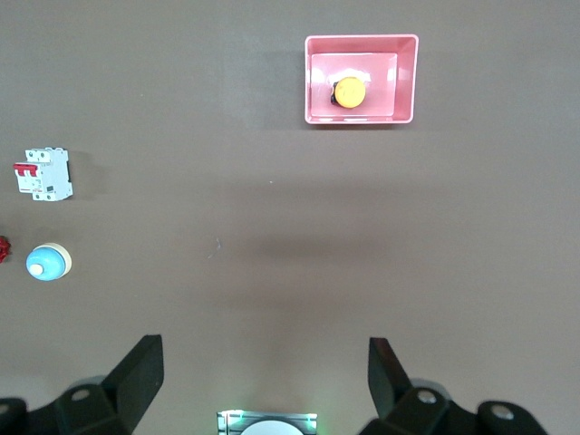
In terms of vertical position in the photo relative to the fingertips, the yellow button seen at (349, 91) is further up.
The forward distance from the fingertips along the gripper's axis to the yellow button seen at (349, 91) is 12.2 in.
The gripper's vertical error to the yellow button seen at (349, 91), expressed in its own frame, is 7.5 in up.
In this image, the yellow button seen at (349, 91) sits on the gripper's right.
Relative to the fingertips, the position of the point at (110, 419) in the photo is lower.
